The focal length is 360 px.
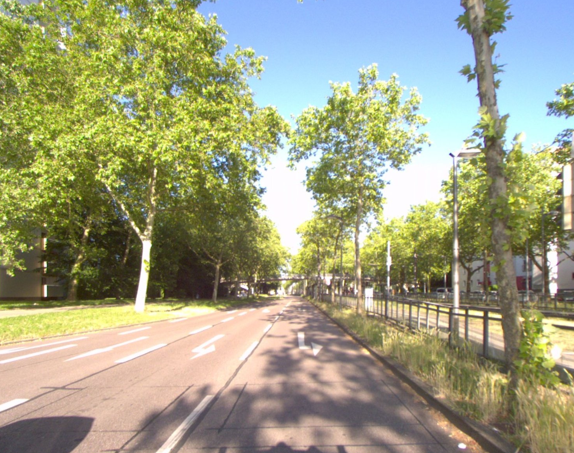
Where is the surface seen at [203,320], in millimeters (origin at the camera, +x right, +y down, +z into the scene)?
(-5229, 5781, 21234)

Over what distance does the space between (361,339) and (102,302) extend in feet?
94.3

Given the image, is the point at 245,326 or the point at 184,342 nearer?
the point at 184,342

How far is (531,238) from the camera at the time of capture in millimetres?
4218

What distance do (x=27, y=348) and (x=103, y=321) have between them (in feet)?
22.0

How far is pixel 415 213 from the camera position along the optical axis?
4178cm

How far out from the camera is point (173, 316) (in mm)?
22153

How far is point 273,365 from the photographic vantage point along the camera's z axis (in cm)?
773

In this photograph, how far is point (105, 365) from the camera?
27.4ft

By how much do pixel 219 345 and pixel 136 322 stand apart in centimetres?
943

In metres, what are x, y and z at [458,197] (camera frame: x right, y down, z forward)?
(3.72, -0.60, 8.07)

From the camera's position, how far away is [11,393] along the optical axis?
605 centimetres

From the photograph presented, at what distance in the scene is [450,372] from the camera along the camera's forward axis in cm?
629

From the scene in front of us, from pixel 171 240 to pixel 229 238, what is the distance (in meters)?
11.6

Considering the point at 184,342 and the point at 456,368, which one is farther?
the point at 184,342

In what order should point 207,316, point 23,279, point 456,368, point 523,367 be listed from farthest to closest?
point 23,279
point 207,316
point 456,368
point 523,367

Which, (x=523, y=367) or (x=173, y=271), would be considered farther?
(x=173, y=271)

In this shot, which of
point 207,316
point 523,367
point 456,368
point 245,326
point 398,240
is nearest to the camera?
point 523,367

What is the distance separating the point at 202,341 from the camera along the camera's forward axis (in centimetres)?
1195

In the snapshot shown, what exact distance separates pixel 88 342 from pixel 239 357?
714 centimetres

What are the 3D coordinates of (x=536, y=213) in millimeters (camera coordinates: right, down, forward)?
(2958, -133, 4345)

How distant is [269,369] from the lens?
735 centimetres

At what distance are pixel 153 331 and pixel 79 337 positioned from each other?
295 cm
